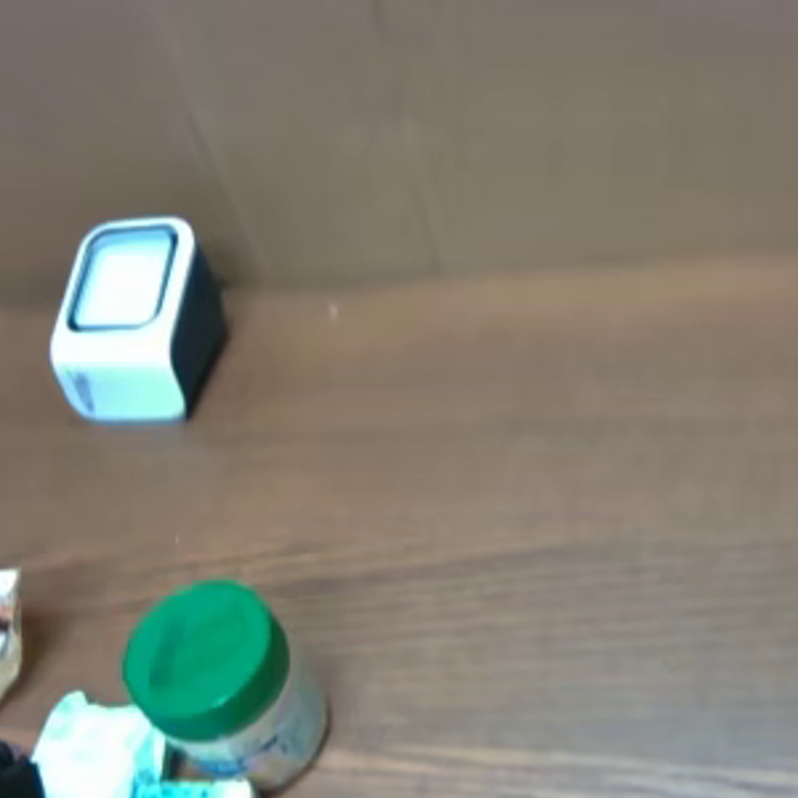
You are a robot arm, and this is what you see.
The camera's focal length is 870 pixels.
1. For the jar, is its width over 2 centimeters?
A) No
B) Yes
B
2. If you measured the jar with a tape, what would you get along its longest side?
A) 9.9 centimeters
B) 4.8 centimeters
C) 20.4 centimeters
A
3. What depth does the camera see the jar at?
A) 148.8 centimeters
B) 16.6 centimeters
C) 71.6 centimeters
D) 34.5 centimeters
D
